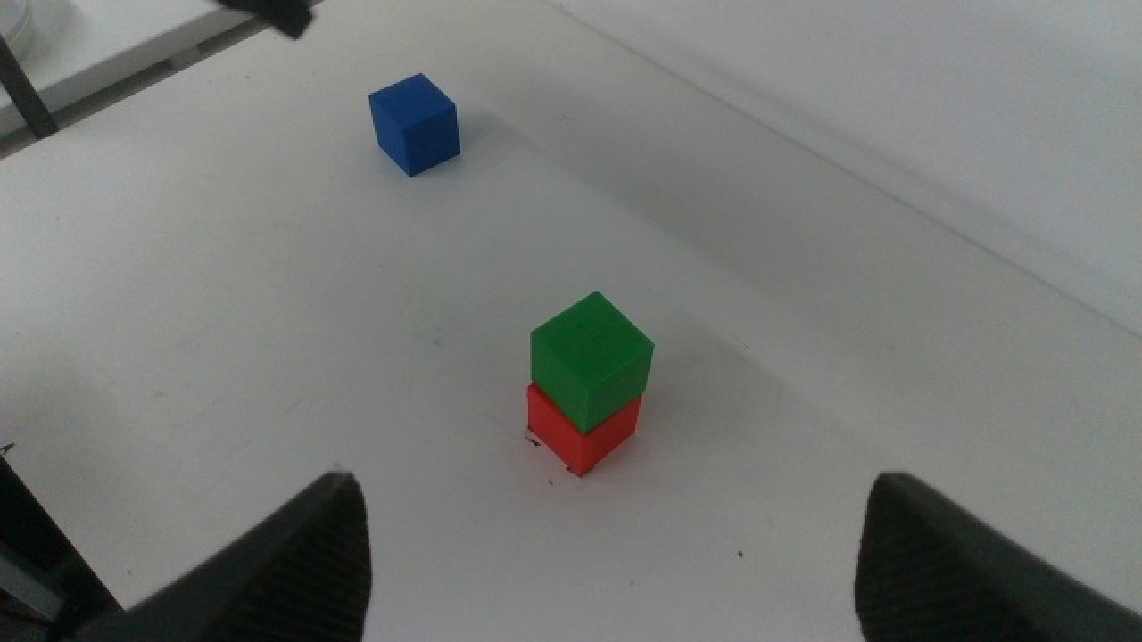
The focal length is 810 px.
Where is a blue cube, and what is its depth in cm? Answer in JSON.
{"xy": [411, 106], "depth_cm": 62.7}
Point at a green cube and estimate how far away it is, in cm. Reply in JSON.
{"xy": [593, 350], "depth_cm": 43.8}
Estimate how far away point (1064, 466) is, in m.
0.535
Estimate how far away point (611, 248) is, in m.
0.620
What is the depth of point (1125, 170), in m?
0.525
